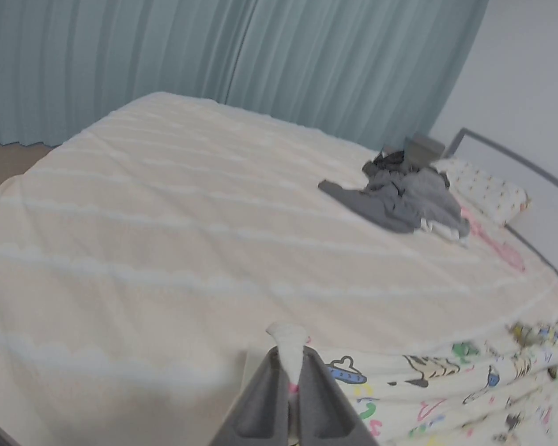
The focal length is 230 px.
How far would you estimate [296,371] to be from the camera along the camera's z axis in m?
0.067

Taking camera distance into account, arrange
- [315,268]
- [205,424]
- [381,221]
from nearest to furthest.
[205,424] → [315,268] → [381,221]

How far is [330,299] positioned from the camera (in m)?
0.208

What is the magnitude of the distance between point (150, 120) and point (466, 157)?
191.5 centimetres

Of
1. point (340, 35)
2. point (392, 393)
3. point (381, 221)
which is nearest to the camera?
point (392, 393)

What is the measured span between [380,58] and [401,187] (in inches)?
52.26

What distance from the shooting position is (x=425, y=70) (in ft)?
4.418

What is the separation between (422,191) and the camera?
46.9 centimetres

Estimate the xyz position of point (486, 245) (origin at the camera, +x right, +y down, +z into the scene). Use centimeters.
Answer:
(64.7, 6.7, 55.2)

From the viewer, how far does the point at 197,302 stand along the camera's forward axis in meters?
0.164

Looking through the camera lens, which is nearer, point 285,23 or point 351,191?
point 351,191

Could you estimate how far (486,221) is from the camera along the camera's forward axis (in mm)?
871

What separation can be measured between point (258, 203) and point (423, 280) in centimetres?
25.7

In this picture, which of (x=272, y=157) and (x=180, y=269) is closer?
(x=180, y=269)

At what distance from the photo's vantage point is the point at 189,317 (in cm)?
15.2

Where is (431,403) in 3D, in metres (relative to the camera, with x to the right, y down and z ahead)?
(0.109, 0.131, 0.115)

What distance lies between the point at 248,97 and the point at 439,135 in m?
1.568

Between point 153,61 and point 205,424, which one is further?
point 153,61

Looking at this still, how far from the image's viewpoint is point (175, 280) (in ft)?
0.572

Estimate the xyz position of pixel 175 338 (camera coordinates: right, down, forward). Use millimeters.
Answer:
(-70, 76, 136)

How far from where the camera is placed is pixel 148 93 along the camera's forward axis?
1.074 metres

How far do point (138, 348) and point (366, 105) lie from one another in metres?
1.733

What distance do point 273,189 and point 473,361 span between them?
34.6cm
